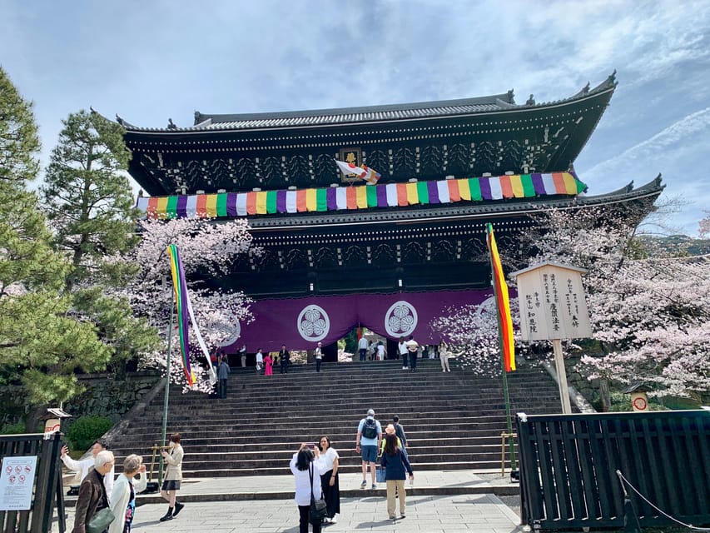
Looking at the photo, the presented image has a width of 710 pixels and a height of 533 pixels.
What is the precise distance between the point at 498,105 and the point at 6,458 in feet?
80.7

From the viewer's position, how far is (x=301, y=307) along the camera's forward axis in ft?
57.5

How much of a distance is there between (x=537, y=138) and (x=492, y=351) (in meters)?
10.3

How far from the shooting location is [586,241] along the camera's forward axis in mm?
14891

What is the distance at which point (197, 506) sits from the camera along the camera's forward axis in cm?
824

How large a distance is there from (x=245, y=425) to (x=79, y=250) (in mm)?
7221

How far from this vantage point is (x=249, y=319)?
17.5m

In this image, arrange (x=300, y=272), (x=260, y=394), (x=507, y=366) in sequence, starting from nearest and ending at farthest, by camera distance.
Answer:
(x=507, y=366)
(x=260, y=394)
(x=300, y=272)

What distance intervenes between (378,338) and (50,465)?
40.2 m

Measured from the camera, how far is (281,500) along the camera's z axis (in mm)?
8484

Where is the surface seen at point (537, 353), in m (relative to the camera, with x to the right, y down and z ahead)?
(7.26, 3.47, 16.58)

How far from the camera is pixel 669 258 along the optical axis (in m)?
13.6

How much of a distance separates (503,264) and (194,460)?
13.0 metres

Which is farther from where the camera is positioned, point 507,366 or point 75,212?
point 75,212

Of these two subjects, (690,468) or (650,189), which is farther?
(650,189)

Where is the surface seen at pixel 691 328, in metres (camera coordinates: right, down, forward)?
(9.17, 1.69, 11.34)

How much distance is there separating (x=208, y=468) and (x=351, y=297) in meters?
8.46

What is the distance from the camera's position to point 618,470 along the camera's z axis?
5.39 meters

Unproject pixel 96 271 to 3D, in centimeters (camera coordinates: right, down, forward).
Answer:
(-772, 14, 1245)

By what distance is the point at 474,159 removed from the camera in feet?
63.9

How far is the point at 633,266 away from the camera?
1388 cm

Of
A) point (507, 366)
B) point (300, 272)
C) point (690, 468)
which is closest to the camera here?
point (690, 468)
